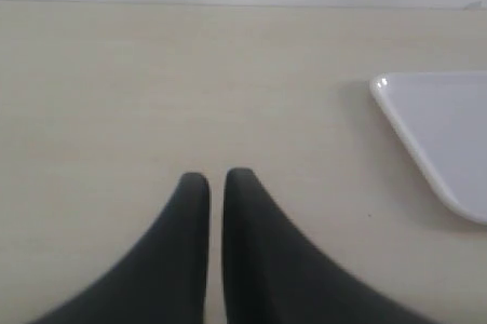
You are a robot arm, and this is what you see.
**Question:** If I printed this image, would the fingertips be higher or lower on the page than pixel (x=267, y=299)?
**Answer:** The fingertips are higher in the image.

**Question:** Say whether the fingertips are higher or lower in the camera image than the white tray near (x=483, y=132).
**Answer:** The fingertips are lower in the camera image.

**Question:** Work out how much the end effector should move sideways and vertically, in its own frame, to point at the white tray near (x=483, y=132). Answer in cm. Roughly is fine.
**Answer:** The gripper should go 22 cm right and 12 cm down.

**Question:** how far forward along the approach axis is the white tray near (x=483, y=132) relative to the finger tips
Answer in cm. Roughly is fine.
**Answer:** Estimated 31 cm.

